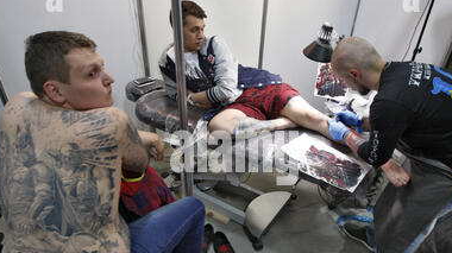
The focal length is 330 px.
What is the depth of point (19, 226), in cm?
100.4
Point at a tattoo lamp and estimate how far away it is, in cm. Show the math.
Location: (322, 44)
Endpoints: (313, 59), (332, 25)
Span in the image = √((332 − 313)² + (59 − 25)²) = 39 px
True span ≈ 21.7 cm
Distance from the camera = focal length × true span ÷ span in the image = 330 × 21.7 ÷ 39 = 183.6 cm
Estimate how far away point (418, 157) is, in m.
1.43
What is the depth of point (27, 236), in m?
1.00
